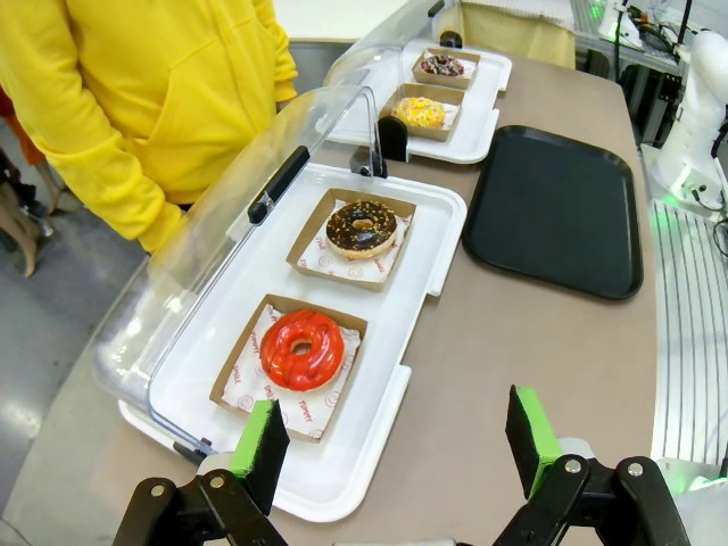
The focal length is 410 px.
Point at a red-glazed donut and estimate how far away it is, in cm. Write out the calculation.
Position in the image: (297, 372)
Edges: (261, 350), (342, 350)
Apparent span = 342 - 261 = 81 px
Actual span: about 8.9 cm
Depth = focal length * actual span / apparent span = 410 * 8.9 / 81 = 45.0 cm
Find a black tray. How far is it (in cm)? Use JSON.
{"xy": [552, 213], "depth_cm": 56.6}
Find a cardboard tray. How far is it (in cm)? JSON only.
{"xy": [403, 209], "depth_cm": 55.8}
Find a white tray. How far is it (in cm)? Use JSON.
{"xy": [324, 474], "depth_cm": 38.1}
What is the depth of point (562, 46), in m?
1.23
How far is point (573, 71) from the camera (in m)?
0.85
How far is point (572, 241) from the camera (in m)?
0.53
